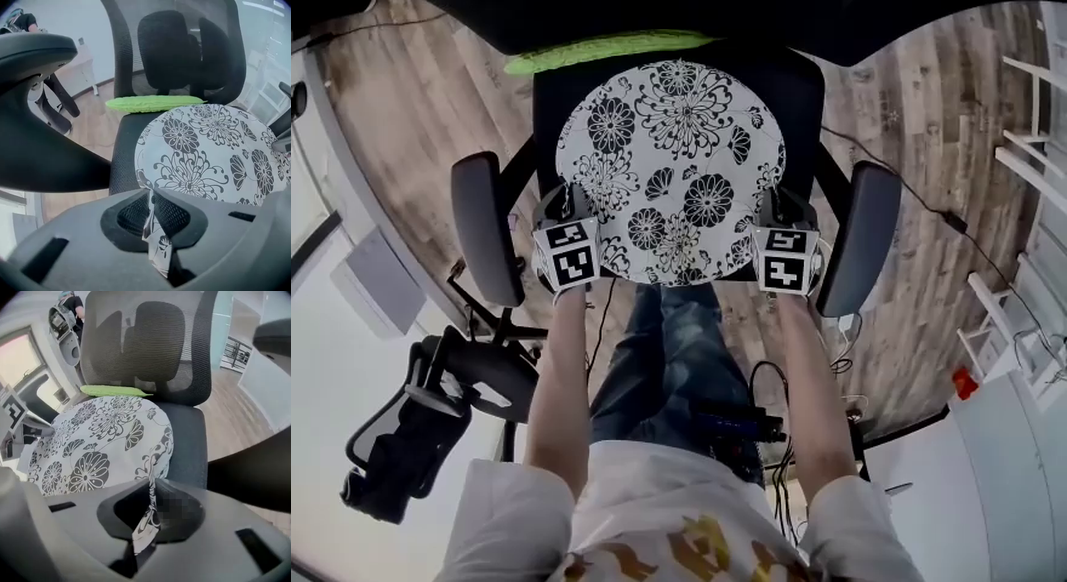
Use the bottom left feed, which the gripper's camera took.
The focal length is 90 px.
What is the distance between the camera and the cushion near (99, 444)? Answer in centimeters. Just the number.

16.7

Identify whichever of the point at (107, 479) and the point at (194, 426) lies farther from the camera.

point at (194, 426)

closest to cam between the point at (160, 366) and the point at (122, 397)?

point at (160, 366)

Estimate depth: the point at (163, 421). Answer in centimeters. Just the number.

14.7

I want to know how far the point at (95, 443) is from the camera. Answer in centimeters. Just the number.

17.1

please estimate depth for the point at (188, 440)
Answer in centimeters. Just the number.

14.9

